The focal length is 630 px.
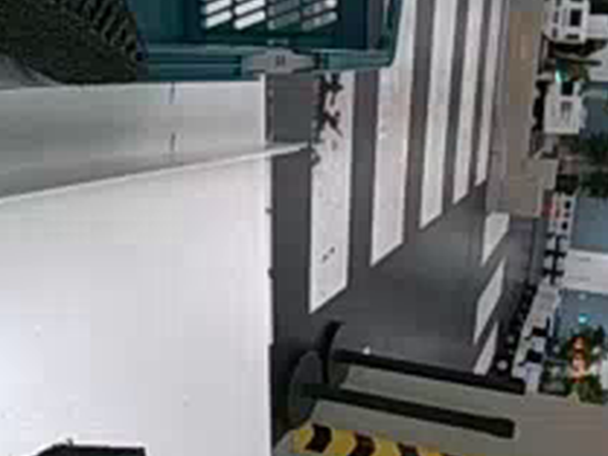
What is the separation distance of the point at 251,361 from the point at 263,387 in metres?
0.04

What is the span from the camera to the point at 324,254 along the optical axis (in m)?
2.72

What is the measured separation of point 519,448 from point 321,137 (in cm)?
151.0

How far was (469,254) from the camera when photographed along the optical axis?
233.53 inches

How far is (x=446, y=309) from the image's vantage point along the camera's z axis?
5.30 meters

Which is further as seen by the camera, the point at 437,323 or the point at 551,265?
the point at 551,265

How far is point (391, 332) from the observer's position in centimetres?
382.2

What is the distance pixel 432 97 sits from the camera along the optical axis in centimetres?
396.5

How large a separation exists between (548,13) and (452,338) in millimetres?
5001

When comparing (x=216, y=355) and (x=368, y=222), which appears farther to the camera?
(x=368, y=222)

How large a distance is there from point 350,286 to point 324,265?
0.38 meters

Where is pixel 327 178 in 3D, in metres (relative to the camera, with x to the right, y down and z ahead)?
(0.105, -0.203, 2.646)

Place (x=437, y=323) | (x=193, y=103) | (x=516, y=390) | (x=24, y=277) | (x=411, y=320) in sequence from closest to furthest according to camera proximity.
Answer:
(x=24, y=277) < (x=193, y=103) < (x=516, y=390) < (x=411, y=320) < (x=437, y=323)

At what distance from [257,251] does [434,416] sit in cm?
192.3

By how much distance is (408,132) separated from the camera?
362.7cm

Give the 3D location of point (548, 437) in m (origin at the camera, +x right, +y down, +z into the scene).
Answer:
(1.046, 0.899, 2.549)

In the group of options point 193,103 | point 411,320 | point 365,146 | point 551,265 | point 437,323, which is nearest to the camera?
point 193,103

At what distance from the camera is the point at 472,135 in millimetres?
5363

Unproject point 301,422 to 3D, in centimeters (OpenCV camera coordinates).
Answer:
(-0.7, 81.3, 260.1)

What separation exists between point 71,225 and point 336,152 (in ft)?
7.64

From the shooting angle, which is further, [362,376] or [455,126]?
[455,126]

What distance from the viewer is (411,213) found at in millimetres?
3891

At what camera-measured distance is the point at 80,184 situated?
38.1 centimetres
